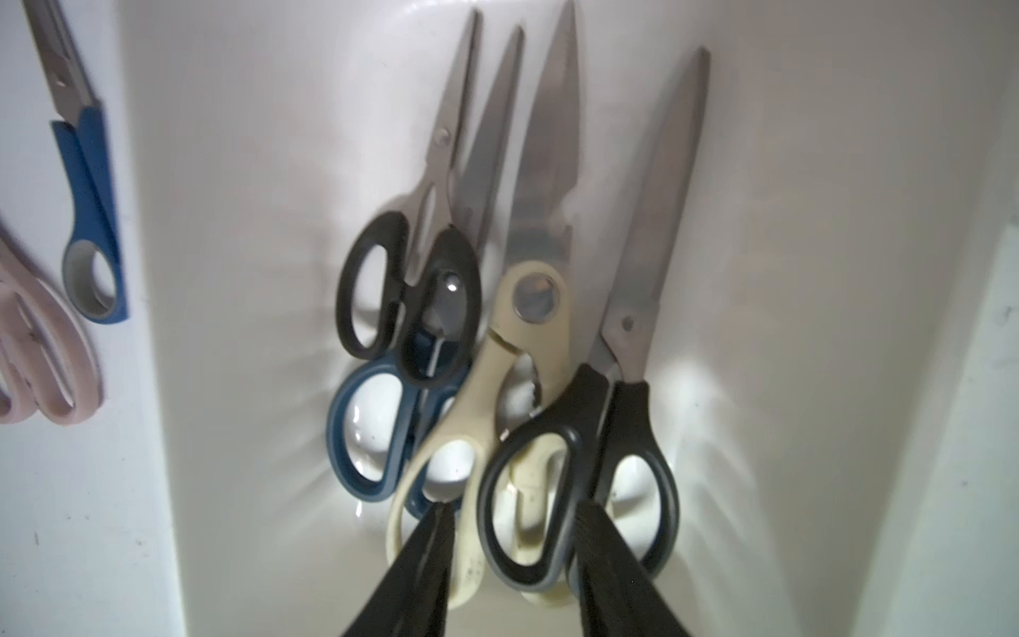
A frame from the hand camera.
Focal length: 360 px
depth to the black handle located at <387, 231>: 13 cm
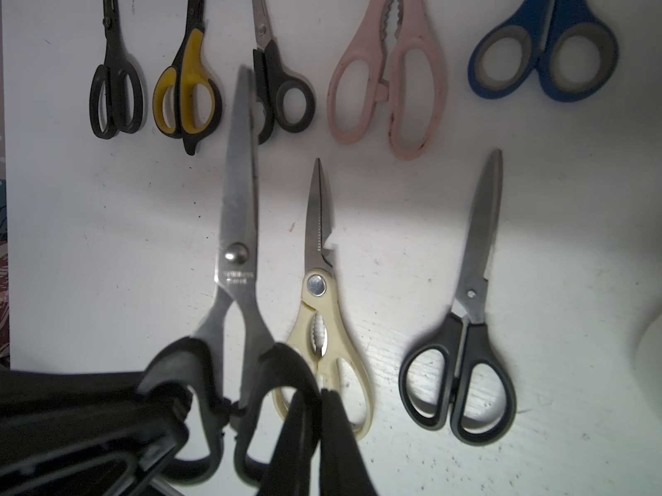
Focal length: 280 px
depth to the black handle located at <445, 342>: 18 cm
